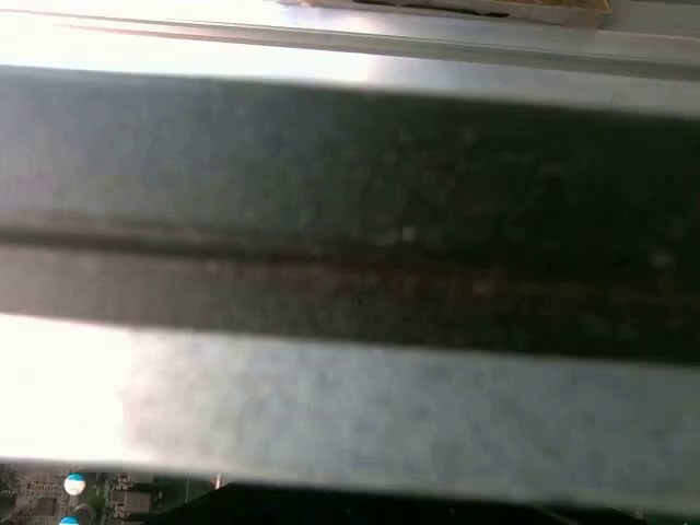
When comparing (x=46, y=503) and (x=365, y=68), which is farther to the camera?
(x=365, y=68)

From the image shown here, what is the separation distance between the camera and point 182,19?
8.16 inches

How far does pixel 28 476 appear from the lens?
162 mm

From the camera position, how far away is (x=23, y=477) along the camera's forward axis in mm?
162

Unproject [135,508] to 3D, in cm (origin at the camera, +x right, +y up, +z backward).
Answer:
(-7.7, -8.7, -15.5)

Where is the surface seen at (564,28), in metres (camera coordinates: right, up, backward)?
(0.105, 0.115, -0.207)

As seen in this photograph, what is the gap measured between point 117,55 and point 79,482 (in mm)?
187

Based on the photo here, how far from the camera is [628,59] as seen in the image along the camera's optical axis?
20.7cm

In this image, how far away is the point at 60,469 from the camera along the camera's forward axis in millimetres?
162

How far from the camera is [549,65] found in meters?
0.207

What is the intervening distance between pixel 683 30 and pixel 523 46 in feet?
0.257

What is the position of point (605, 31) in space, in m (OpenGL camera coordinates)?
(0.125, 0.114, -0.208)

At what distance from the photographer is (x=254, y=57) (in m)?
0.206

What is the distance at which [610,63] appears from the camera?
0.677 ft

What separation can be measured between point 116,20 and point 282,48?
81mm

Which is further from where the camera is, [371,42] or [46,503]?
[371,42]

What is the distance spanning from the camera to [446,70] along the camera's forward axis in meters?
0.205

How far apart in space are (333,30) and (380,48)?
24 millimetres

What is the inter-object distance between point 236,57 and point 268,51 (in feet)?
0.051

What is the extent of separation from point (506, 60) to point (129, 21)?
7.18 inches

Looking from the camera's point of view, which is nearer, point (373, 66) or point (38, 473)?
point (38, 473)
